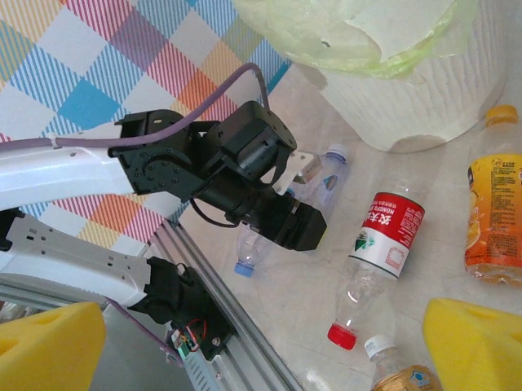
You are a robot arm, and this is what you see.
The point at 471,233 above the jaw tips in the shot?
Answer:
yes
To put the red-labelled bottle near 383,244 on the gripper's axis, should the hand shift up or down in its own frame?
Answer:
down
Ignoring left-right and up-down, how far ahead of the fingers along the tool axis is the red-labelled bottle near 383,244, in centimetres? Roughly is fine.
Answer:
approx. 24 centimetres
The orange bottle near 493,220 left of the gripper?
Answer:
no
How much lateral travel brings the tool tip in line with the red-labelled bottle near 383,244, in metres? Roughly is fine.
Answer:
right by 0.14 metres
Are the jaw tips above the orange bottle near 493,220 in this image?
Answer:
no
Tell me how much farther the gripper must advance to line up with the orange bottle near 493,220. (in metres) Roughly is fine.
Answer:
approx. 0.20 metres
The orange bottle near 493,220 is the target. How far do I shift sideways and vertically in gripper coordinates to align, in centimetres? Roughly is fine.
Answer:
right by 23 centimetres, down by 9 centimetres
